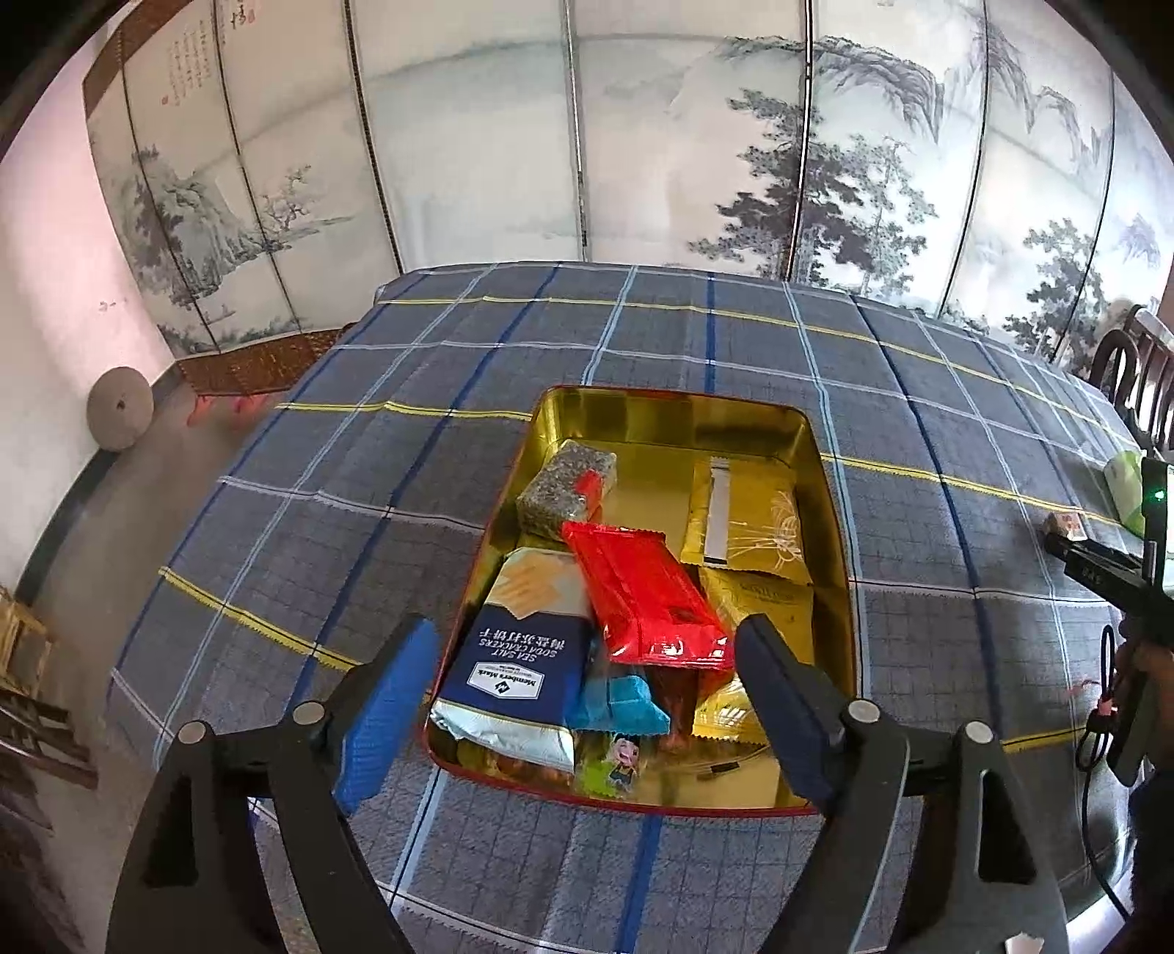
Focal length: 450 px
Is the grey speckled bar small enough across to fit between gripper fingers set to 9 centimetres? Yes
Should the gold tin seen at (827, 516) go left or right if it is to be horizontally centred in this photo? left
To put the gold tin seen at (827, 516) where the grey speckled bar is, should it go right or left in the photo? left
Please state how far the red wrapper seen at (646, 601) has to travel left/right, up/down and forward/back, in directions relative to the camera, to get to the gold tin seen at (827, 516). Measure in centimetres. right 10.5, up 3.4, forward 3.1
On the image's horizontal axis, does the blue soda cracker pack fall left or right of the gold tin seen at (827, 516)? left
